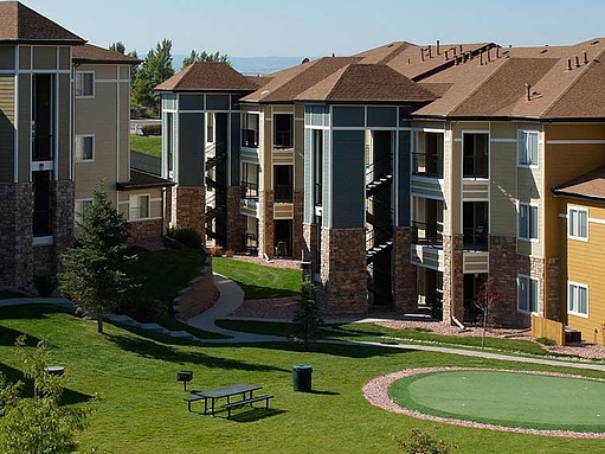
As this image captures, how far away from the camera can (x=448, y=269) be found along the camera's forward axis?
5357 centimetres

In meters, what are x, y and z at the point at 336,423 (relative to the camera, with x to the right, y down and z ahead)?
(0.78, 4.50, 33.11)

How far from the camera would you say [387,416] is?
111ft

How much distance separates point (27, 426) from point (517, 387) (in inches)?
774

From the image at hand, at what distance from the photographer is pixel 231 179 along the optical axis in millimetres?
73578

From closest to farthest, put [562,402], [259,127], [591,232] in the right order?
[562,402], [591,232], [259,127]

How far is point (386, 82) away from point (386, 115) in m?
1.42

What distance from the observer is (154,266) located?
5652cm

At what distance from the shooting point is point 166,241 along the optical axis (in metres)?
63.0

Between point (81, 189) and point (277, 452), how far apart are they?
3022 cm

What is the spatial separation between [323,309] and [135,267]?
7.92 meters

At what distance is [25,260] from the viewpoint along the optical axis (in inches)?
1952

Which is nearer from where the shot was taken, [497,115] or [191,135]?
[497,115]

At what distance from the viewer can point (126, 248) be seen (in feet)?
144

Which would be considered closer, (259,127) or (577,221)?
(577,221)

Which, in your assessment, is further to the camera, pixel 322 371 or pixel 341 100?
pixel 341 100

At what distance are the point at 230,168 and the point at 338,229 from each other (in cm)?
1773

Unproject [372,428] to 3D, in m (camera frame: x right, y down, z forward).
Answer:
(1.56, 4.53, 32.61)

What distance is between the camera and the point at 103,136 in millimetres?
59900

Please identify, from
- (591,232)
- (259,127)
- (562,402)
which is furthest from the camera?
(259,127)

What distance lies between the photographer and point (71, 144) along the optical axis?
5137cm

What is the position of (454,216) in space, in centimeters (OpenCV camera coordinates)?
(554, -39, 5352)

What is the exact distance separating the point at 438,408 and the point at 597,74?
2217 cm
